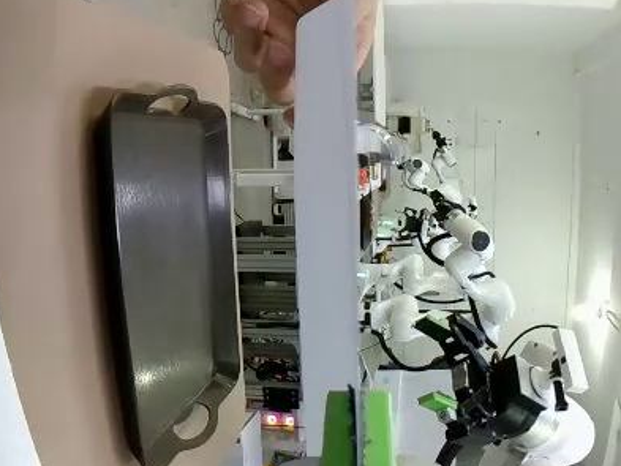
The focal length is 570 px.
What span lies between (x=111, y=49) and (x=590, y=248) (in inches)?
192.32

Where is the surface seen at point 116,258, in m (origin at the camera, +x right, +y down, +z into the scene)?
(-0.180, 0.022, 0.507)

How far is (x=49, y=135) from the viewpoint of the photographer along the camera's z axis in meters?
0.440

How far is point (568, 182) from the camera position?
5.100m

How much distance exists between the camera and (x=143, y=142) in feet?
1.943

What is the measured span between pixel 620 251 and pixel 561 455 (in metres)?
3.758

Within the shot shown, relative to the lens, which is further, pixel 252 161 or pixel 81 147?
pixel 252 161

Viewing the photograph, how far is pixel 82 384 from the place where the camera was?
48.3 centimetres

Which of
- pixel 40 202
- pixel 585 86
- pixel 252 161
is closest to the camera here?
pixel 40 202

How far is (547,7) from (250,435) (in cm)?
397.7

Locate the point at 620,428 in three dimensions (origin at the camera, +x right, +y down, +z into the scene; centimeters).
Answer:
(223.7, 140.9, 352.9)

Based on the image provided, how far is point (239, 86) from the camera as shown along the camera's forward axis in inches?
144.69

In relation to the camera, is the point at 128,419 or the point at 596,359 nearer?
the point at 128,419

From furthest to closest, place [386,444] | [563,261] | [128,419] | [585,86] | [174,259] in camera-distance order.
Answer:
1. [563,261]
2. [585,86]
3. [174,259]
4. [128,419]
5. [386,444]

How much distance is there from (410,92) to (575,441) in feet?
16.773

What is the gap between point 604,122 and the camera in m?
4.228

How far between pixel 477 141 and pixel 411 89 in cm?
82.9

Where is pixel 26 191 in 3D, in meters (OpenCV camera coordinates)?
(-0.224, -0.035, 0.411)

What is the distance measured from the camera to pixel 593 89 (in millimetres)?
4505

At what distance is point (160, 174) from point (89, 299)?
188 mm

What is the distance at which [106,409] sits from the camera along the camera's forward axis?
20.40 inches

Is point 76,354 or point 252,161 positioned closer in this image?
point 76,354

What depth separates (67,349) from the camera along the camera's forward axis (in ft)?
1.513
